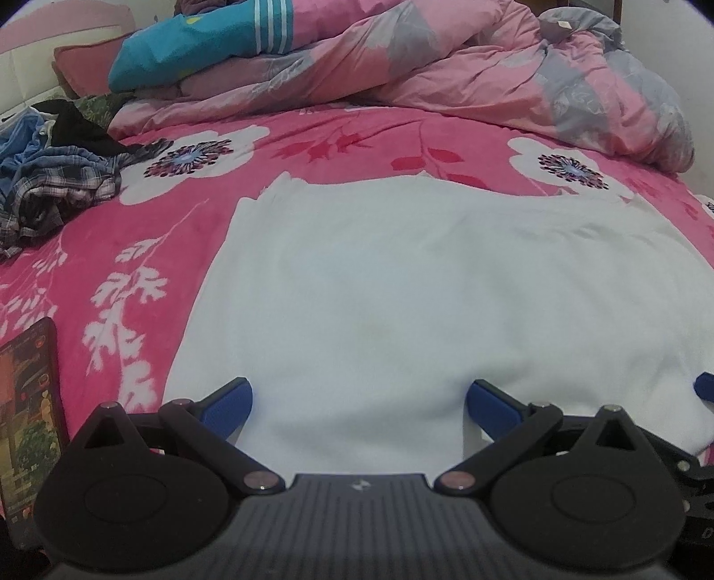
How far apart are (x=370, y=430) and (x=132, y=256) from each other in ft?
0.77

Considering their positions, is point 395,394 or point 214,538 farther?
point 395,394

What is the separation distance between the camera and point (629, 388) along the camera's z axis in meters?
0.14

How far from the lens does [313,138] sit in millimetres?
432

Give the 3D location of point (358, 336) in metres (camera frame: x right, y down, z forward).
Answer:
(0.000, 0.015, 0.160)

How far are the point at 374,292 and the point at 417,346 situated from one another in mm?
44

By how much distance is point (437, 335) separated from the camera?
0.527 ft

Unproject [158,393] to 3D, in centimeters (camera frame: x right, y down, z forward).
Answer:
(-10.2, 4.4, 14.3)

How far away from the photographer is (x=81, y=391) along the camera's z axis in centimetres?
13.9

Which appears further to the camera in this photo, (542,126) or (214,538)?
(542,126)

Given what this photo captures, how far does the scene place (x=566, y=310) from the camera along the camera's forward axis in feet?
0.58

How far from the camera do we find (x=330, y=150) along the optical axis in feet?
1.31

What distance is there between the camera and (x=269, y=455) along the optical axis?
0.391 ft

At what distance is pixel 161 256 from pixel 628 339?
33.4cm

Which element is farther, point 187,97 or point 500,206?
point 187,97

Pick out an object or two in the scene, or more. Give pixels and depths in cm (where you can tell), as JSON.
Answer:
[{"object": "lit phone screen", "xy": [29, 415]}, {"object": "white garment", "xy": [402, 290], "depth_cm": 18.6}]

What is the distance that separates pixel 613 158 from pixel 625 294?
0.56 metres

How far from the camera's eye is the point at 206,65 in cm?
48.1
